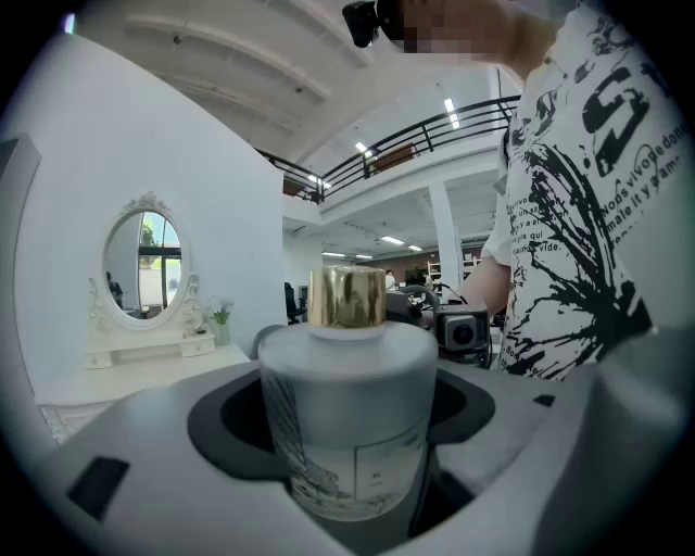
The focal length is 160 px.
(1) Estimate the real-world distance between pixel (290, 190) and the gold cap near (348, 297).
Solution: 4.20m.
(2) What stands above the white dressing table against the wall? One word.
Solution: Mirror
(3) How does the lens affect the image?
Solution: Fisheye distortion with dark corners
(4) For this image, determine the depth of the gold cap near (348, 297).
Solution: 0.07m.
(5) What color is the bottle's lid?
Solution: The bottle's lid is shiny gold.
